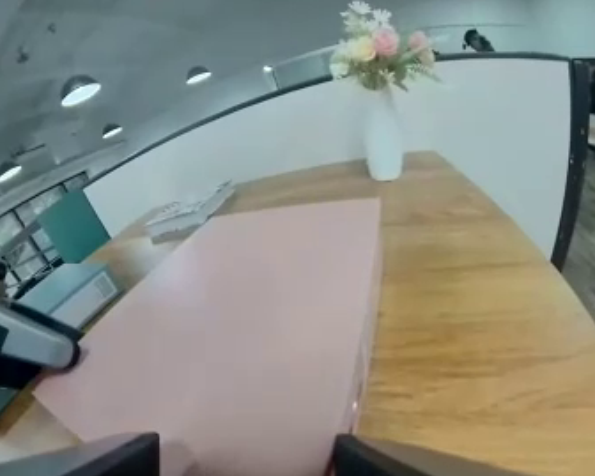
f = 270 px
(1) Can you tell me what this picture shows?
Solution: A large pink folder or book-like item lies on a wooden table, with a vase of flowers, other stationery-like items and a white partition behind it, and dark gripper tips at the bottom edge.
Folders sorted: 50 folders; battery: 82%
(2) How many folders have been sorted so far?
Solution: 50 folders
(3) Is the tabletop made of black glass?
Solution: No, the tabletop is light brown with a wood grain.
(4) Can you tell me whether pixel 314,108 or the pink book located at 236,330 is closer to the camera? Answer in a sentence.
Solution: I'd say the pink book located at 236,330.
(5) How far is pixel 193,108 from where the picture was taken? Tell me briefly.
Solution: Depth: 598.0 centimetres.
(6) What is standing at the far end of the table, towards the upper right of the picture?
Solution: A white vase of flowers
